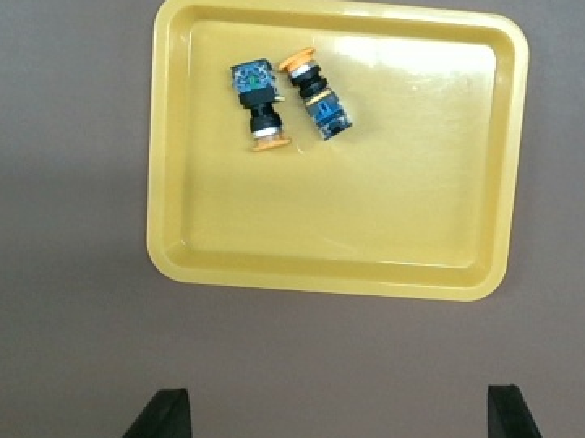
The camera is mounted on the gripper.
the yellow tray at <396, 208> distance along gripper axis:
0.438 meters
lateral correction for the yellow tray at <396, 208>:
right
